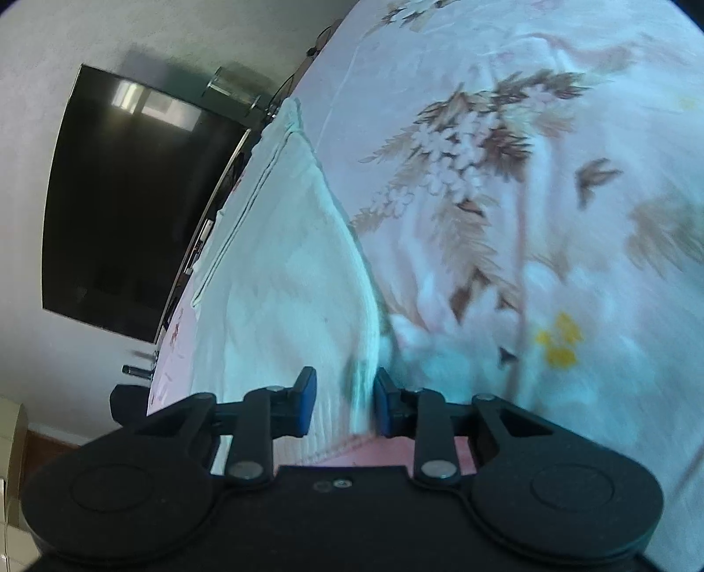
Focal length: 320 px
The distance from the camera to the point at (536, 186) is 111 millimetres.
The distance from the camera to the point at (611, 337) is 74 millimetres.
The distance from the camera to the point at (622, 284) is 75 millimetres.
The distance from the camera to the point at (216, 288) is 462 millimetres.
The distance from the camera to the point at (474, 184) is 139 millimetres.
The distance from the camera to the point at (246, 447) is 65 millimetres.
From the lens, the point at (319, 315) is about 212 millimetres away.
